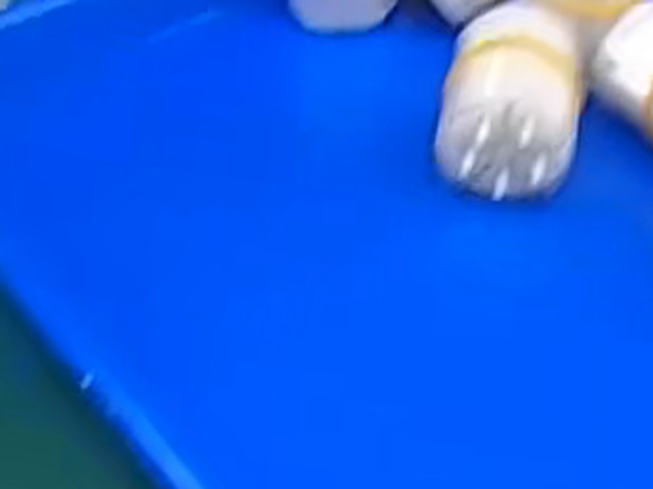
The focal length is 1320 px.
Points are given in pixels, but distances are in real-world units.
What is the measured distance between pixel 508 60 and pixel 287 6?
11.6cm

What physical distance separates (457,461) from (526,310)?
0.058 m

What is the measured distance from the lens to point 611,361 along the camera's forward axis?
37.5 cm

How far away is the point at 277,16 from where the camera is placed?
0.478m

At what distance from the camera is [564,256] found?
40.5 centimetres

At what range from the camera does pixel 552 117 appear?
384 millimetres

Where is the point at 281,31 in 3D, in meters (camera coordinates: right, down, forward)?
(-0.016, -0.077, 0.476)

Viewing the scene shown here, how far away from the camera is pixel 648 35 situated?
0.411 metres

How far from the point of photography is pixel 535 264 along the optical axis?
15.92 inches

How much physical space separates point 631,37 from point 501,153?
0.217 ft

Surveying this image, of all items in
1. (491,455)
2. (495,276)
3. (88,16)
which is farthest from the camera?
(88,16)

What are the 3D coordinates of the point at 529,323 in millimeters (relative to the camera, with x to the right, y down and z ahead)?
(60, 23, 387)

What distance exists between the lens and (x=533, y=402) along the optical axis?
36.8 centimetres

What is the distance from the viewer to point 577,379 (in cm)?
37.3

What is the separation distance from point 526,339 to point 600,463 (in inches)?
1.77

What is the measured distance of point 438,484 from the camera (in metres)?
0.352

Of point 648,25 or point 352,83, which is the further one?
point 352,83

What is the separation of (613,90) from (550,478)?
5.27 inches

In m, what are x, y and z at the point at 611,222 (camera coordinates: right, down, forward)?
(0.090, -0.007, 0.412)

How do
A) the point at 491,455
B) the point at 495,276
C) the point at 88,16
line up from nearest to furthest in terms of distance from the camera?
1. the point at 491,455
2. the point at 495,276
3. the point at 88,16

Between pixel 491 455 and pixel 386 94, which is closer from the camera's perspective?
pixel 491 455

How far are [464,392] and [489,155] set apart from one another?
0.233 ft

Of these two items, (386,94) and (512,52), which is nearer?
(512,52)
